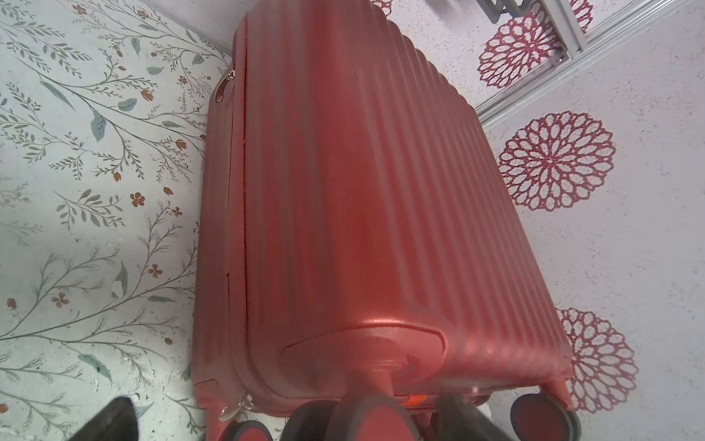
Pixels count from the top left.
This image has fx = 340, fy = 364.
Depth to the zipper @ (243, 193), please. No need to be exact. The z-distance from the camera to the zipper @ (243, 193) is 0.26 m.
Are the camera and the spot at (62, 240) more than 0.17 m apart? Answer yes or no. Yes
Which of these two is further from the camera: the spot at (612, 40), the spot at (24, 435)? Between the spot at (24, 435) and the spot at (612, 40), the one that lies farther from the camera is the spot at (612, 40).
